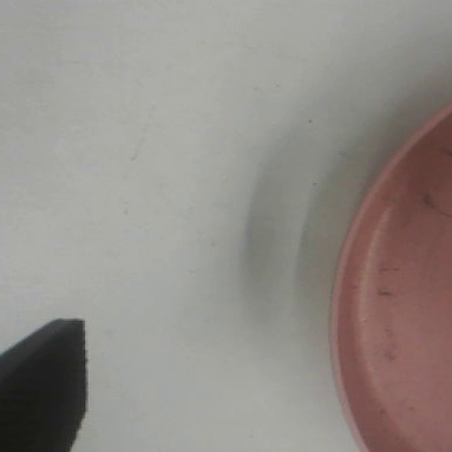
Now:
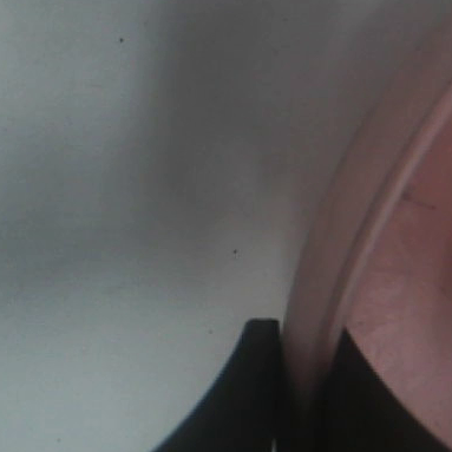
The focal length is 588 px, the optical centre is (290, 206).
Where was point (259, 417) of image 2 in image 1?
on the gripper
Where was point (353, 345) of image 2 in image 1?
on the gripper
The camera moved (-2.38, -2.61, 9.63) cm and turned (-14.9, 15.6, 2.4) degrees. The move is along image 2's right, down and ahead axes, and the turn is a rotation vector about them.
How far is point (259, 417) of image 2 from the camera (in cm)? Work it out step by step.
Same point in image 1: it moves with the camera, so can't triangulate
Depth by eye ≈ 8.2 cm
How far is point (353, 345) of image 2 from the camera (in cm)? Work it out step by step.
Same point in image 1: it moves with the camera, so can't triangulate
Depth by eye ≈ 10.2 cm
